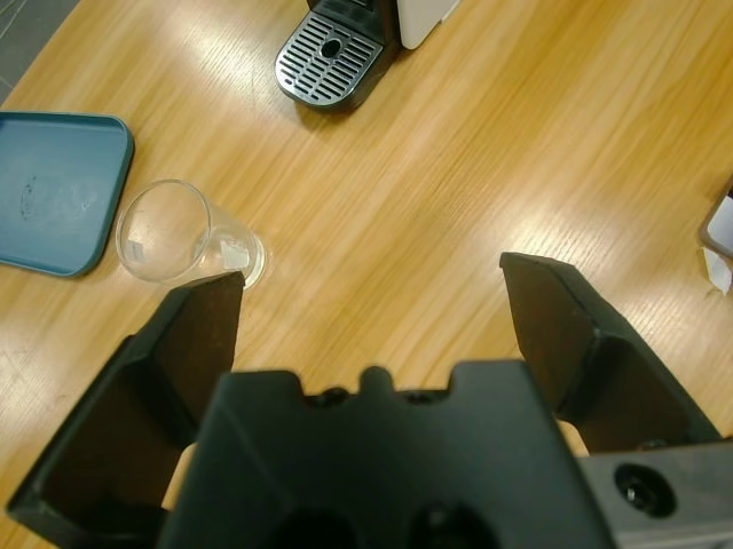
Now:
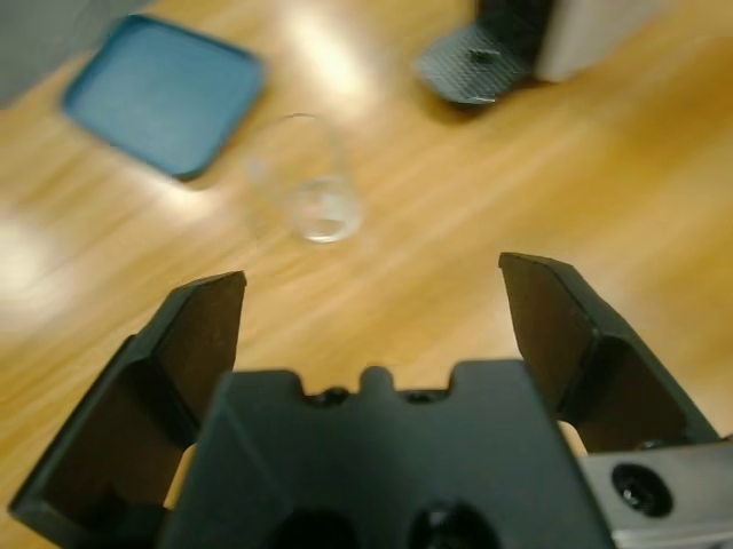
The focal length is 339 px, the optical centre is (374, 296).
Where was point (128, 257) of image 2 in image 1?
[61, 367]
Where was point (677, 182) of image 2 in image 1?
[567, 115]
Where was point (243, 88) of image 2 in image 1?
[111, 158]
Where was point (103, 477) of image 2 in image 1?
on the gripper
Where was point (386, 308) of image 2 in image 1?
[317, 340]
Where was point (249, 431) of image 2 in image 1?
on the gripper
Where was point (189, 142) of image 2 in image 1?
[78, 232]
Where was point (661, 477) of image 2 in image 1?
on the gripper
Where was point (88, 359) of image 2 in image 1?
hidden
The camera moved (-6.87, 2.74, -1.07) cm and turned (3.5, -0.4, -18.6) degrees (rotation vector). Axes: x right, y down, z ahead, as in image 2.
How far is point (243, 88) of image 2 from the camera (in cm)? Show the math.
Same point in image 1: (111, 158)
Lens distortion: small
Corrected for the turn = (111, 158) rotated by (-3.5, 0.4, 18.6) degrees = (175, 109)
Shift in x = 175 - 243 = -68 px
Pixels from centre = 175 - 374 = -199 px
Depth = (focal length × move right - pixels from centre × move ahead) / shift = (339 × (-6.87) - (-199) × (-1.07)) / (-68) = (-2328.93 - 212.93) / (-68) = -2541.86 / (-68) = 37.4 cm
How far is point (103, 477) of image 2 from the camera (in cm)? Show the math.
Same point in image 1: it moves with the camera, so can't triangulate
Estimated depth ≈ 6.2 cm
